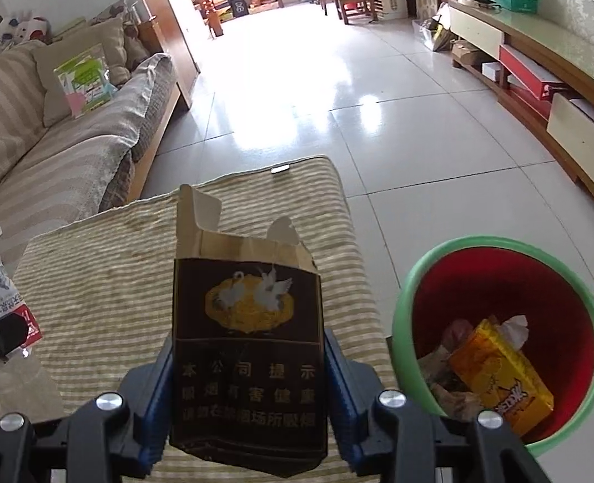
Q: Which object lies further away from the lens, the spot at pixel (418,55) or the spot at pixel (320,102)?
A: The spot at pixel (418,55)
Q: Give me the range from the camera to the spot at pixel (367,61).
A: 1.79 meters
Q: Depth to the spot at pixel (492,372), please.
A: 0.29 meters
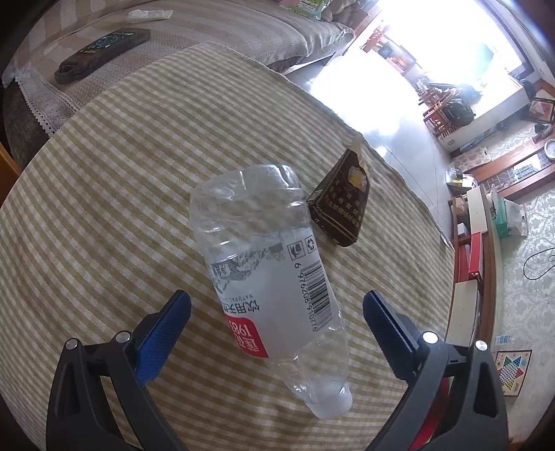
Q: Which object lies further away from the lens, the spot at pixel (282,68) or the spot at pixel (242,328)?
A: The spot at pixel (282,68)
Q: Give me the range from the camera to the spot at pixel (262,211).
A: 0.09 meters
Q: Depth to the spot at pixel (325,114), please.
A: 0.23 meters
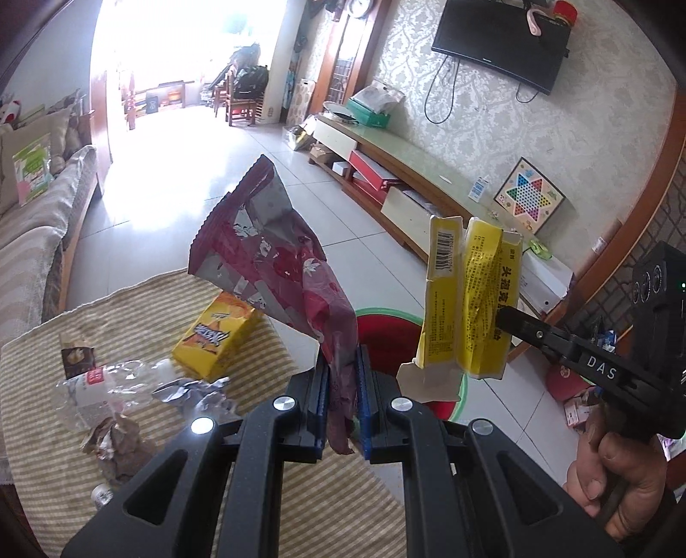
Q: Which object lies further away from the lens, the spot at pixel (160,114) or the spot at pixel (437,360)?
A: The spot at pixel (160,114)
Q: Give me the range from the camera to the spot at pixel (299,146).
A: 1.94 meters
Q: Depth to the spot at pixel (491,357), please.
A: 0.17 meters
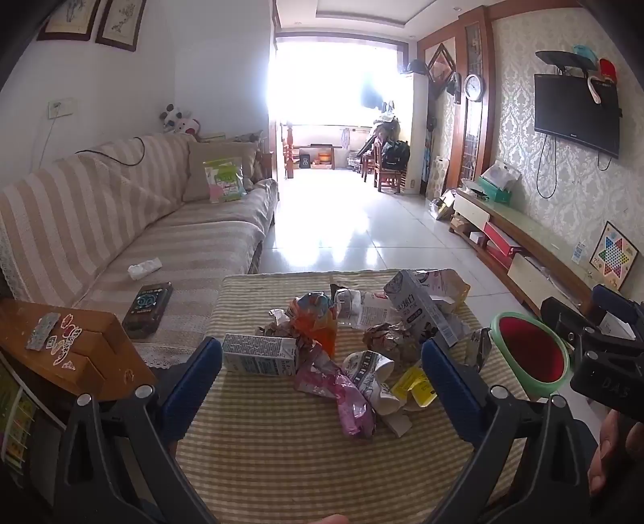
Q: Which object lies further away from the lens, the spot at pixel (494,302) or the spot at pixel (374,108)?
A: The spot at pixel (374,108)
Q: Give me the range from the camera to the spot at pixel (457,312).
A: 0.46 meters
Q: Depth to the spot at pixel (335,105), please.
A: 3.53 meters
